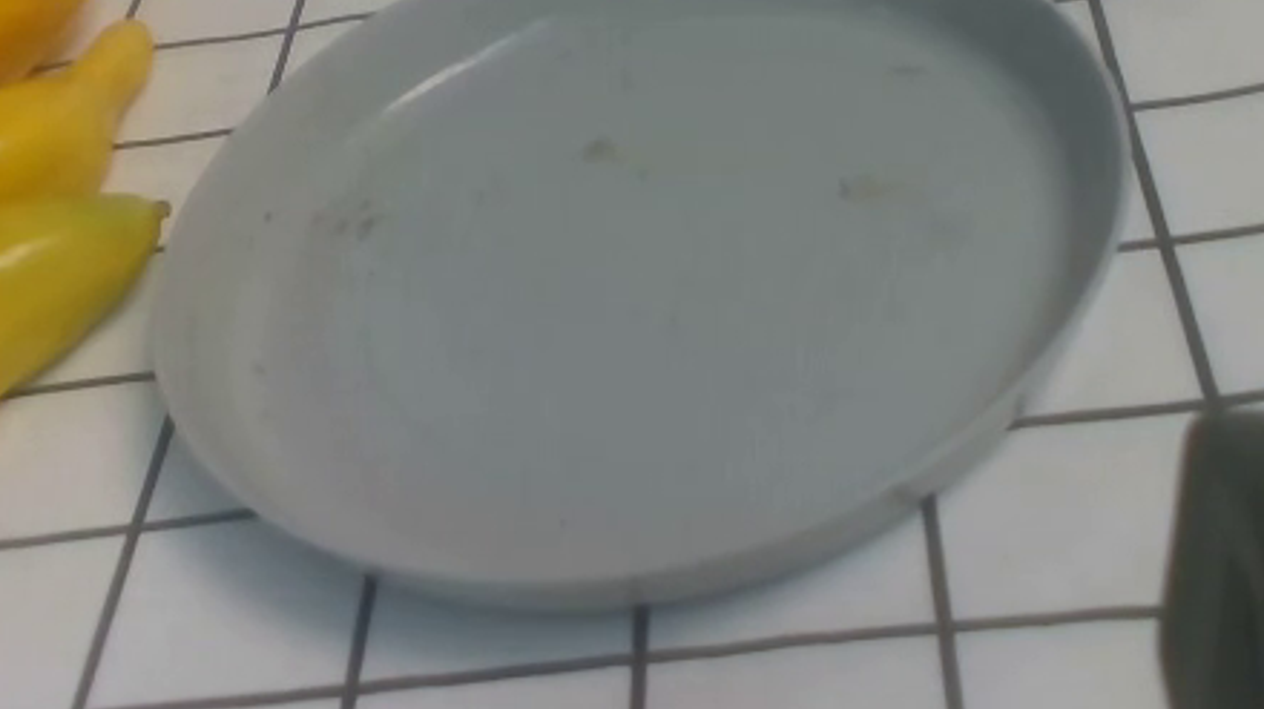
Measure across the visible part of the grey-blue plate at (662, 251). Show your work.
Real size ≈ 19.0 cm
Edge pixels: (176, 419), (1116, 106)
Size in pixels = √((1116 − 176)² + (419 − 106)²) = 991 px
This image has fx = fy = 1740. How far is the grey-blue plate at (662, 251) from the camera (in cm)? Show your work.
Distance = focal length × real size ÷ size in pixels = 1740 × 19.0 ÷ 991 = 33.4 cm
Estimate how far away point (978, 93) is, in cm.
37.1
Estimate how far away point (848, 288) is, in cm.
33.8
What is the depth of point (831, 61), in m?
0.391
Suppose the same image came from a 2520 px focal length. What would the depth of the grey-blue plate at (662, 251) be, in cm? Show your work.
Distance = focal length × real size ÷ size in pixels = 2520 × 19.0 ÷ 991 = 48.3 cm
